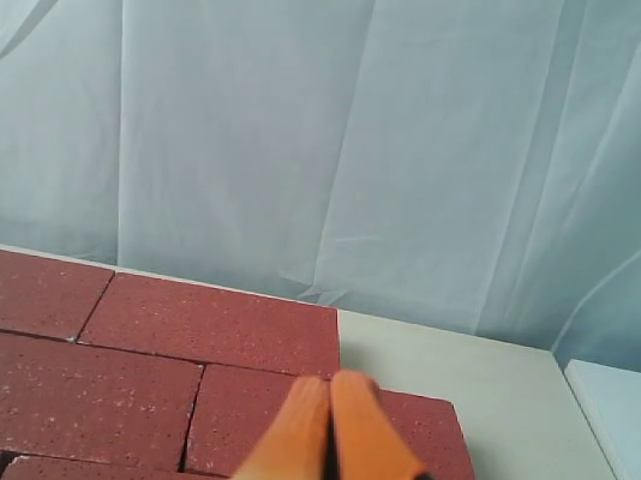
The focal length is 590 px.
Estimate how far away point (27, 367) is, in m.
0.482
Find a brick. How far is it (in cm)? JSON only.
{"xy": [149, 316], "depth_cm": 56.8}
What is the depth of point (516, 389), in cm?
68.5
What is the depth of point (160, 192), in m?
0.688
